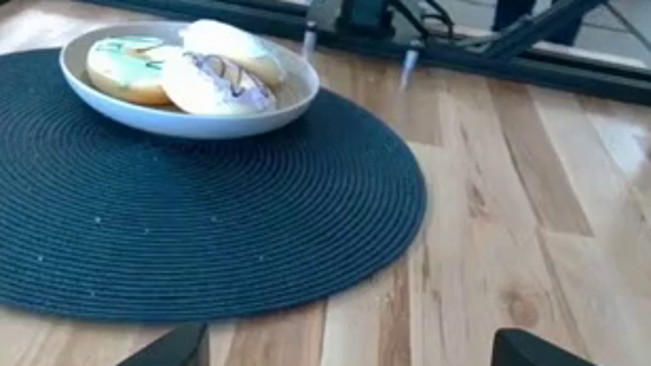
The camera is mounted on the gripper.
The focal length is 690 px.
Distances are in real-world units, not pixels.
The spot at pixel (110, 155) and the spot at pixel (273, 362) sit about 21.2 cm from each other.
The camera is separated from the spot at pixel (468, 309) by 38.1 cm.
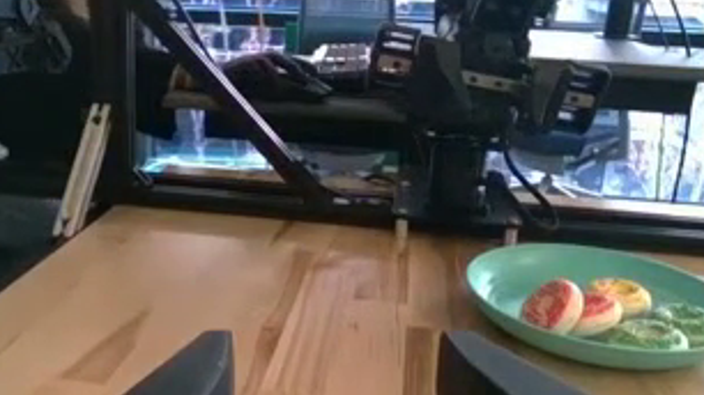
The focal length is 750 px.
The spot at pixel (125, 354) and the spot at pixel (643, 109) sit about 82.9 cm from each other.
The camera is separated from the spot at pixel (484, 246) by 74.3 cm.
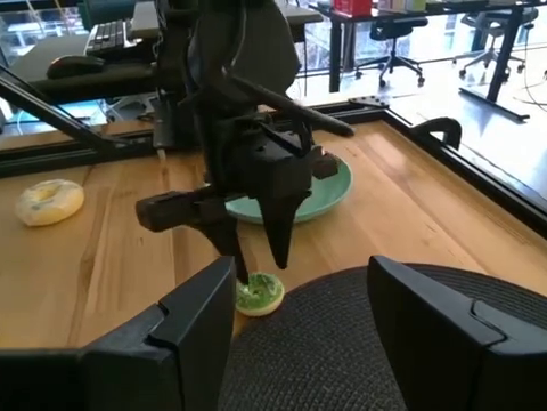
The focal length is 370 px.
The spot at pixel (169, 206) and the spot at pixel (483, 114) sit about 323.2 cm from each other.
The camera is separated from the spot at pixel (483, 114) by 291.3 cm.
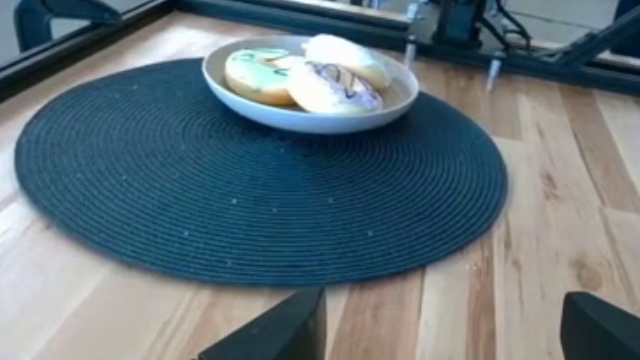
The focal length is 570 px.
The spot at pixel (598, 34) and the spot at pixel (180, 175) sit about 54.0 cm from each other.
The camera is separated from the spot at pixel (626, 22) by 65.9 cm.
